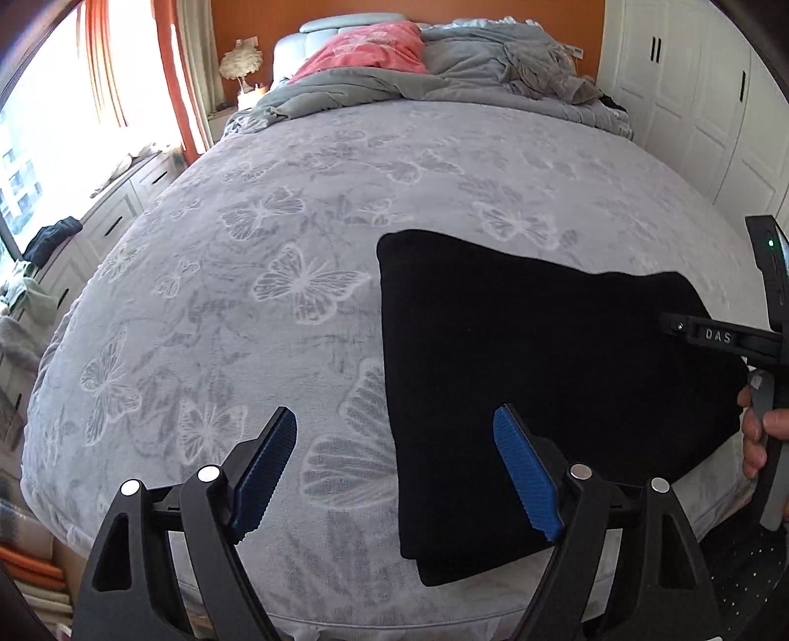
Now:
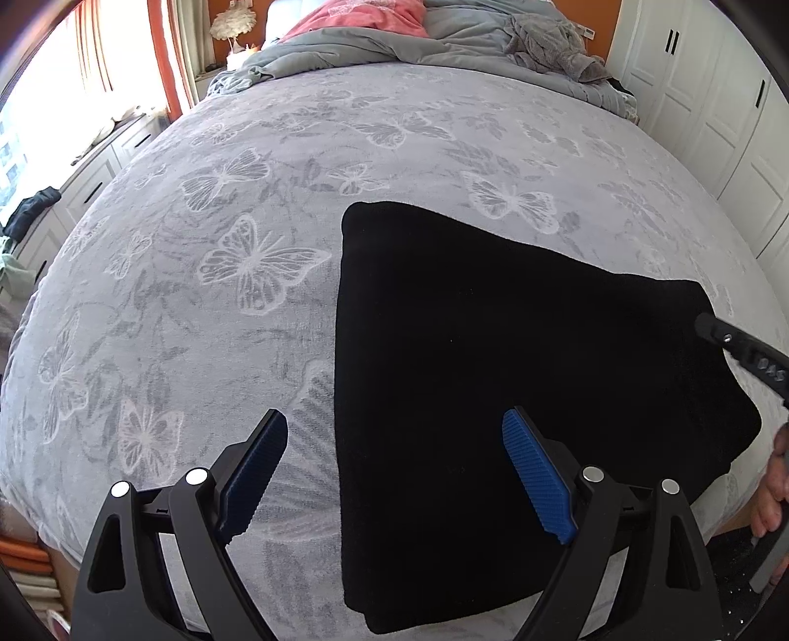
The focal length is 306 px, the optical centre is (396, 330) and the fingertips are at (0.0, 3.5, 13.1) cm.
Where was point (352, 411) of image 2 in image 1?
[399, 397]
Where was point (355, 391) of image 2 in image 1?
[400, 381]
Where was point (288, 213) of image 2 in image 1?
[329, 242]
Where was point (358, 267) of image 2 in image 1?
[393, 284]
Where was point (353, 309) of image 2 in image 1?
[393, 317]
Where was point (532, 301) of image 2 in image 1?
[538, 298]
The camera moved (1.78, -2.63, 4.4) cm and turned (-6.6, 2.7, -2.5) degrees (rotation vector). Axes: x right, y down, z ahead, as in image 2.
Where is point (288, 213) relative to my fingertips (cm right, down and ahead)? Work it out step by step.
Match in image 1: (329, 242)
Lens distortion: too large to triangulate
Depth by eye: about 26.2 cm
Right of the camera: about -10.2 cm
Down from the camera: about -11.1 cm
Offset = (right, down, depth) - fingertips = (-10.2, -11.1, 26.2) - (0.0, 3.5, 13.1) = (-10.2, -14.6, 13.1) cm
Would closing now pinch that exact spot? no
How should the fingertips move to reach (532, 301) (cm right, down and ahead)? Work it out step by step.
Match in image 1: (538, 298)
Lens distortion: small
Corrected for the turn = (538, 298) rotated by (6.6, -2.7, 2.5) degrees = (525, 269)
Disparity in y = 269 - 301 = -32 px
Pixels from centre = 269 - 330 = -61 px
Depth = (focal length * move down - pixels from centre * move ahead) / disparity = (306 * (-2.63) - (-61) * 4.4) / (-32) = (-804.78 - (-268.4)) / (-32) = -536.38 / (-32) = 16.8 cm
Right of the camera: about 8.1 cm
Down from the camera: about -1.7 cm
Offset = (right, down, depth) - fingertips = (8.1, -1.7, 16.8) - (0.0, 3.5, 13.1) = (8.1, -5.2, 3.7) cm
Would closing now pinch that exact spot? no
